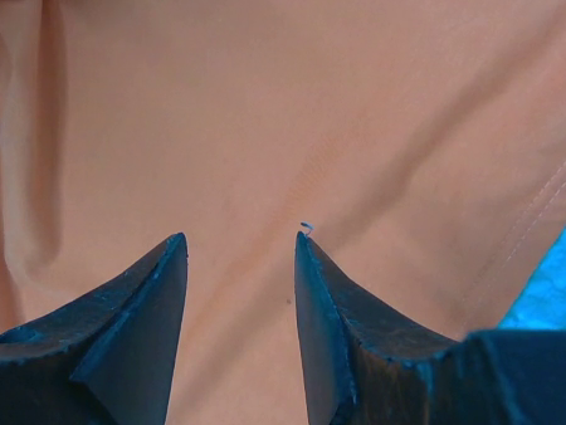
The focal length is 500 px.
Give me the difference in range between pixel column 186, row 108 and pixel column 561, row 79, the first being farther. Report lengths in cm.

4.3cm.

Pixel column 410, row 180: more than 50cm from the lens or not?

No.

How far apart, point to point, are pixel column 110, row 117 and pixel column 278, row 406, in cm?

18.3cm.

